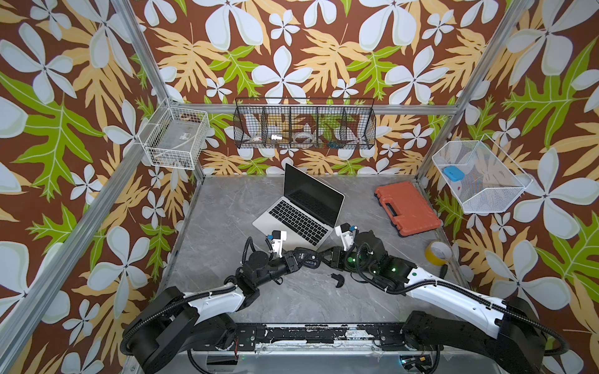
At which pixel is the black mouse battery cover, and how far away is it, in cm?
(339, 278), 88.2 cm
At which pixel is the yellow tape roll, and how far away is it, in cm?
(437, 253), 94.8 cm
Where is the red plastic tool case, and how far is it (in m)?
(407, 212), 1.015 m
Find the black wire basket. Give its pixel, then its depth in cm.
(271, 123), 98.6 cm
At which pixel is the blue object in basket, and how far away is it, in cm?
(454, 173), 87.0 cm
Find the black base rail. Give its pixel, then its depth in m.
(280, 337), 0.764 m
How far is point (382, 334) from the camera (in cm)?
75.9
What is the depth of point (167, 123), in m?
0.904
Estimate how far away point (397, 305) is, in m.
0.823
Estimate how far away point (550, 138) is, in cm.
59.9
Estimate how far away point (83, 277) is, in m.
0.574
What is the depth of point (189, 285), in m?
0.872
